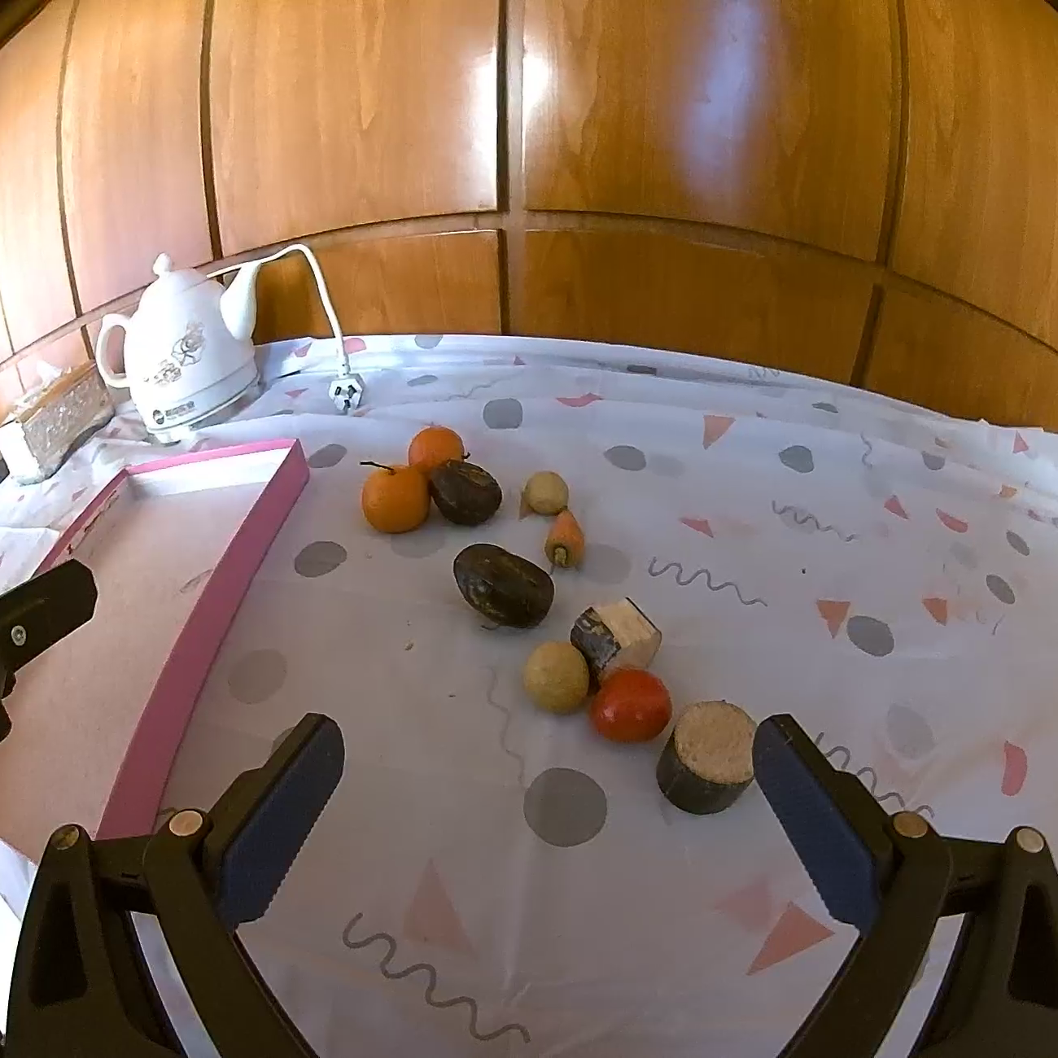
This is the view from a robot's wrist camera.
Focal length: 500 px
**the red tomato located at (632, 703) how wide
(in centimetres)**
Approx. 3.0cm.

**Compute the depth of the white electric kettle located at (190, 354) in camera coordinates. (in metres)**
Approx. 0.360m.

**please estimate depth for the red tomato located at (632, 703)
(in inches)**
Approx. 7.1in.

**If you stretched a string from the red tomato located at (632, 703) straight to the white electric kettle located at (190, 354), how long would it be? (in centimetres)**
Approx. 48.9cm.

